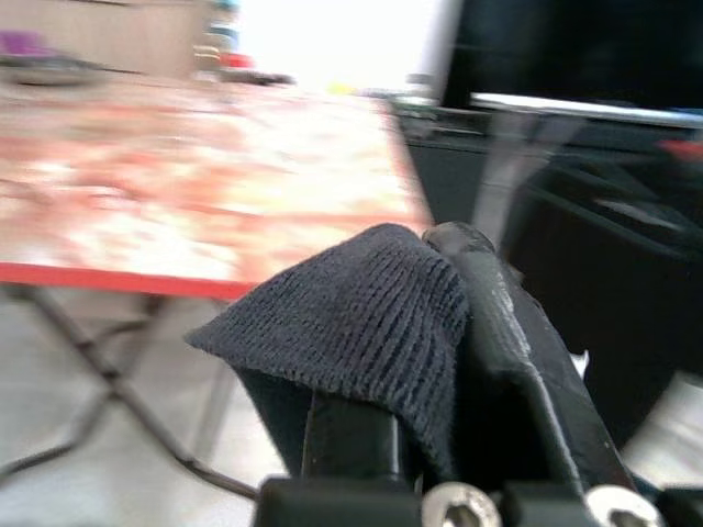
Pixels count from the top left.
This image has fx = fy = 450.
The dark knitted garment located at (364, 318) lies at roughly 6.0 centimeters from the camera.
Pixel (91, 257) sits 34.4 centimeters from the camera.
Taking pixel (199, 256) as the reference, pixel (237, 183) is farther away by 16.4 centimeters.
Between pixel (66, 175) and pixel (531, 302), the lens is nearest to pixel (531, 302).
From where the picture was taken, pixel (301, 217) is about 46.9 centimeters away.
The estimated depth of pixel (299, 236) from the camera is 42.8 centimeters.
